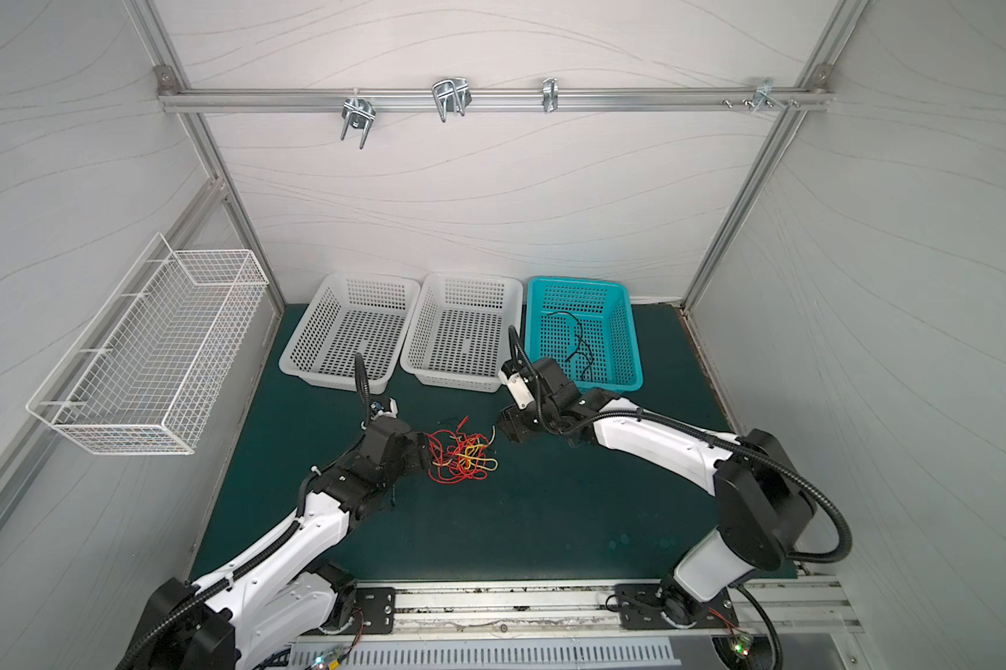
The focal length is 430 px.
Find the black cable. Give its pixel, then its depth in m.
(582, 341), 1.159 m
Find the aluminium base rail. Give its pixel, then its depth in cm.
(454, 602), 76.6 cm
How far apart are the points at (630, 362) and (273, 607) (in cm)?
83.4
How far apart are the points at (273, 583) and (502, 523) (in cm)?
48.6
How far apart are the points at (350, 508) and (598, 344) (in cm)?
80.5
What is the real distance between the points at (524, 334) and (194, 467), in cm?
77.1
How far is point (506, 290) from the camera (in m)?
1.183
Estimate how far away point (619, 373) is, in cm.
105.1
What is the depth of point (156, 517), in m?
0.771
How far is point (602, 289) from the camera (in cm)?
116.5
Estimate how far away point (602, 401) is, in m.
0.642
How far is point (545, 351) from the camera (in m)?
1.143
